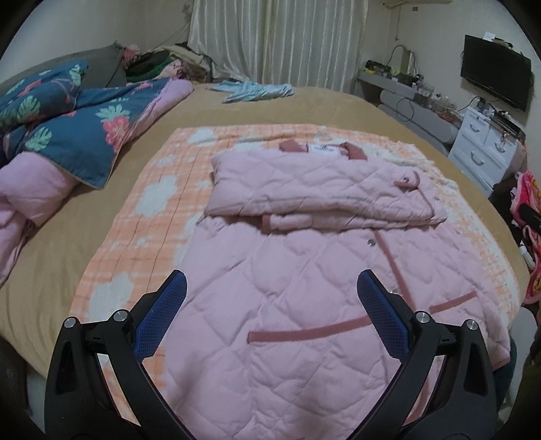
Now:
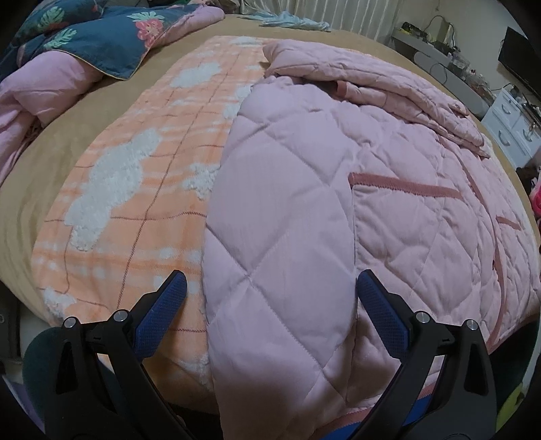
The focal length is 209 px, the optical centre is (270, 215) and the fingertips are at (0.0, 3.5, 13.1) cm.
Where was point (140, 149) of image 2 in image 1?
[119, 295]
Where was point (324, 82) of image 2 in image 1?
[253, 217]
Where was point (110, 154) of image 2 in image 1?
[99, 291]
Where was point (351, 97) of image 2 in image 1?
[277, 228]
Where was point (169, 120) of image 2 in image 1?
[136, 264]
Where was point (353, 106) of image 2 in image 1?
[277, 240]
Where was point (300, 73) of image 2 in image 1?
[230, 213]
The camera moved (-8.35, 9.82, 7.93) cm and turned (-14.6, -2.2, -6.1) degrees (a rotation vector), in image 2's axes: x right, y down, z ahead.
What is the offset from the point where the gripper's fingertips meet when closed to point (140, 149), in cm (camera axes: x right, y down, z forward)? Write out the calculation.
Same point in image 1: (119, 295)
Lens distortion: too large to triangulate
Depth by eye ≈ 18.2 cm
Right of the camera ≈ -13.7 cm
Down from the camera ≈ -7.0 cm
Offset = (right, down, depth) - fingertips = (-13.7, -7.0, 18.2) - (0.0, 3.5, 13.1) = (-13.7, -10.5, 5.1) cm
Between the fingers? no
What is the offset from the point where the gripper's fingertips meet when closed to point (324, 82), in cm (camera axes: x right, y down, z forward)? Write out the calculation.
Same point in image 1: (253, 217)
Lens distortion: too large to triangulate
Depth by eye ≈ 23.4 cm
Right of the camera ≈ 7.4 cm
Down from the camera ≈ -18.0 cm
Offset = (right, down, depth) - fingertips = (7.4, -18.0, 23.4) - (0.0, 3.5, 13.1) = (7.4, -21.5, 10.3) cm
Between the fingers? no
